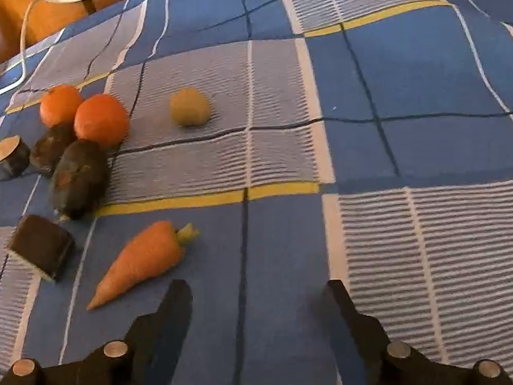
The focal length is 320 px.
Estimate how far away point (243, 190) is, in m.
0.161
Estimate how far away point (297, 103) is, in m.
0.188
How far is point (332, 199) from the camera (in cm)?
14.8
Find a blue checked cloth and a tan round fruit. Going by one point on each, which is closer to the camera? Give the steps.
Blue checked cloth: at (430, 134), depth ≈ 15.8 cm
Tan round fruit: at (188, 105), depth ≈ 18.6 cm
Comparison: 15.8 < 18.6
Closer: blue checked cloth
